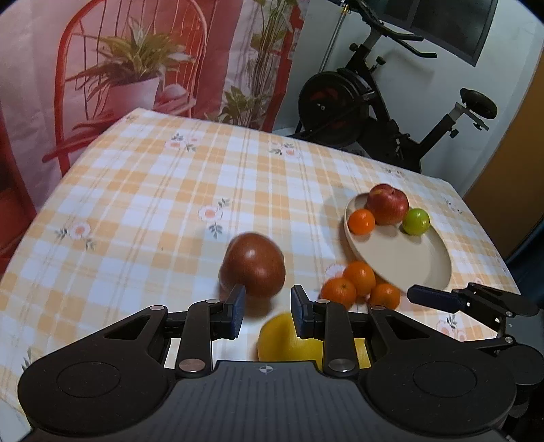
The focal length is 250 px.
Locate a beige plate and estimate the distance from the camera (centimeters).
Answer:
(401, 258), 32.8 centimeters

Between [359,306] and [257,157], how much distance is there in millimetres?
291

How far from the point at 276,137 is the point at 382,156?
97.9 centimetres

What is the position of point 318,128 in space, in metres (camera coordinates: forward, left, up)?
(1.430, -0.317, 0.614)

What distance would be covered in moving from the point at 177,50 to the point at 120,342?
66.0 cm

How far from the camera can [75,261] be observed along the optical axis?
0.704ft

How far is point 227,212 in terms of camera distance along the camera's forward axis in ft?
1.05

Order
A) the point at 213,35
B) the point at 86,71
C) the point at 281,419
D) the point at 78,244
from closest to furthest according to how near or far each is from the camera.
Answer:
the point at 281,419, the point at 78,244, the point at 86,71, the point at 213,35

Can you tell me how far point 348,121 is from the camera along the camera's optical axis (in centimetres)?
128.2

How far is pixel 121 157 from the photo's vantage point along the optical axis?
0.35 metres

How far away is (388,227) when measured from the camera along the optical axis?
14.43 inches

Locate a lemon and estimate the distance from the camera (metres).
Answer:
(289,340), 0.172 metres

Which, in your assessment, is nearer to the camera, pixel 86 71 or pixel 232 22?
pixel 86 71

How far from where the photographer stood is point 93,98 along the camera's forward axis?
39.1 cm

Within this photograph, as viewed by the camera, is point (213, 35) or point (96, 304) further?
point (213, 35)

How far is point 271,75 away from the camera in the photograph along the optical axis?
853mm

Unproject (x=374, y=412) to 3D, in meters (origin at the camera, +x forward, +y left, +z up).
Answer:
(0.041, -0.023, -0.040)

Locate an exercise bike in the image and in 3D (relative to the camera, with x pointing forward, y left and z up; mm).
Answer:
(367, 99), at (1125, -530, 683)

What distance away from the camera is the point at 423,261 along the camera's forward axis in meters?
0.34

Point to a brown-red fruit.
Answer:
(253, 264)

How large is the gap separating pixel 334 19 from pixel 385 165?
4.502 ft
